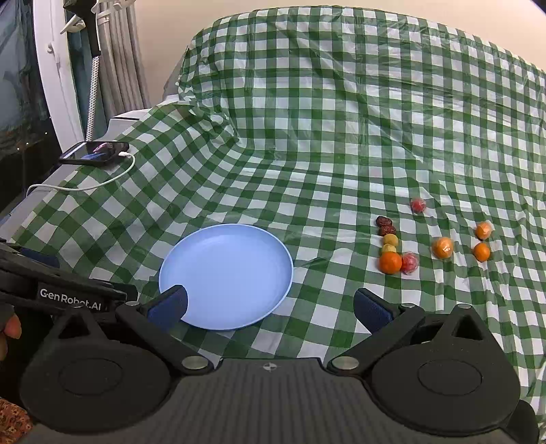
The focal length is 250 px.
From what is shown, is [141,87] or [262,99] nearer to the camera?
[262,99]

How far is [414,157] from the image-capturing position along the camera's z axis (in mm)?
549

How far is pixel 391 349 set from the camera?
0.206 feet

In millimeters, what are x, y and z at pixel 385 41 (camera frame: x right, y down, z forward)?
(294, -481, 479)

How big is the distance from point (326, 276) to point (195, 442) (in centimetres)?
36.3

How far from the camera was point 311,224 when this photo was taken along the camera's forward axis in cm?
47.3

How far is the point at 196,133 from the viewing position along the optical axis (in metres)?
0.572

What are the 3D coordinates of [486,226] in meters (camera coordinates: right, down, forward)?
(0.450, -0.002, 0.392)

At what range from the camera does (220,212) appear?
0.507m

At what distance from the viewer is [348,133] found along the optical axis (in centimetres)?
59.9

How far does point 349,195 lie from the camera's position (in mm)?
535

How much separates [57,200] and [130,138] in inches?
8.41

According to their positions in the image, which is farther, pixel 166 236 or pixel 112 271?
pixel 166 236

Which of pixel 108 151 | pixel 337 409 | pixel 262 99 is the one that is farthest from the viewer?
pixel 262 99

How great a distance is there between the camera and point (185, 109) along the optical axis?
53.7 centimetres

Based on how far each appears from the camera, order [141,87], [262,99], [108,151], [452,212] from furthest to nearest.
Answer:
[141,87]
[262,99]
[452,212]
[108,151]

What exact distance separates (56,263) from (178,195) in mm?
319

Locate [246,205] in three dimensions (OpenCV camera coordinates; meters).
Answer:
(-0.052, -0.045, 0.523)

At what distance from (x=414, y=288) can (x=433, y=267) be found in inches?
2.62

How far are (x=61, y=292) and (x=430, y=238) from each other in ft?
1.731

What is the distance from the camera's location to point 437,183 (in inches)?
20.10

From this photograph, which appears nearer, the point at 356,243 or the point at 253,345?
the point at 253,345

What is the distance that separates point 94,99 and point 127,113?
0.285m
